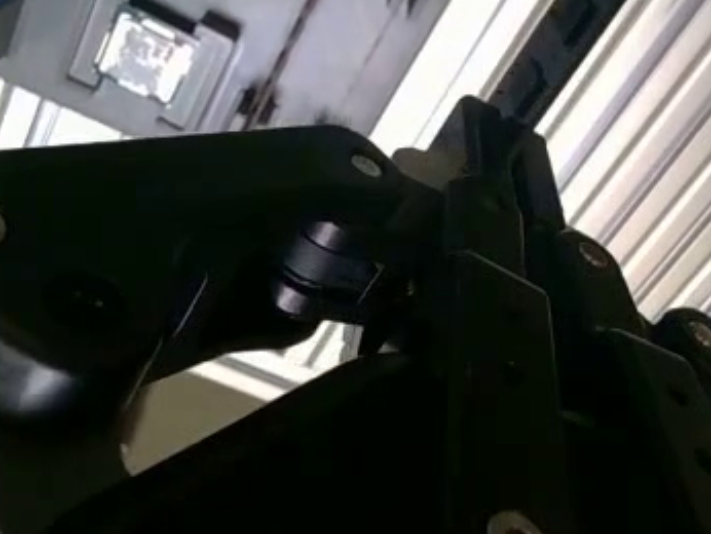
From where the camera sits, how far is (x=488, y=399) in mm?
77

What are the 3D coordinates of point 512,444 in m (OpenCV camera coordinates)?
(0.014, 0.016, 0.073)

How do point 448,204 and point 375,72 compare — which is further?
point 375,72

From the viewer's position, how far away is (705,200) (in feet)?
1.318

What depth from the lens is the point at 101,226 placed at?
0.084m

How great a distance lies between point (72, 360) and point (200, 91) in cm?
31.9

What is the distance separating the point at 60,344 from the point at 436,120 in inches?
13.26

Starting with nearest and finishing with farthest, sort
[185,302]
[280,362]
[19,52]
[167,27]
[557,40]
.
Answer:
[185,302]
[557,40]
[167,27]
[19,52]
[280,362]

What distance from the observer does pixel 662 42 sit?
356 millimetres

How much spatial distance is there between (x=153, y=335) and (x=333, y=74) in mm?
312

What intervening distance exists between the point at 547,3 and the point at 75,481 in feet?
1.079

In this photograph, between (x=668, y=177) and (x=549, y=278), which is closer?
(x=549, y=278)

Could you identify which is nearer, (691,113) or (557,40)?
(557,40)

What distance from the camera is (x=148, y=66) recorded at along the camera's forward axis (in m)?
0.365

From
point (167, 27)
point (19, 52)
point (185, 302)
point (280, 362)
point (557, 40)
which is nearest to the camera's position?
point (185, 302)

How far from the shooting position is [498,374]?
0.080m

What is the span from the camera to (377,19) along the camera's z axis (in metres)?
0.356

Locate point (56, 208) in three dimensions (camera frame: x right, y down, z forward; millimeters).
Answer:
(-29, -6, 83)

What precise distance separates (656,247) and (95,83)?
0.952 ft

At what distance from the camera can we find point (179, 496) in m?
0.068

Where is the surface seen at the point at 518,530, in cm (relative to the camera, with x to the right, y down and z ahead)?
(1.3, 2.1, 6.6)

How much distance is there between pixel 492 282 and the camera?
9.4 cm

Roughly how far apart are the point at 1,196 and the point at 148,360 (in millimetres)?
22
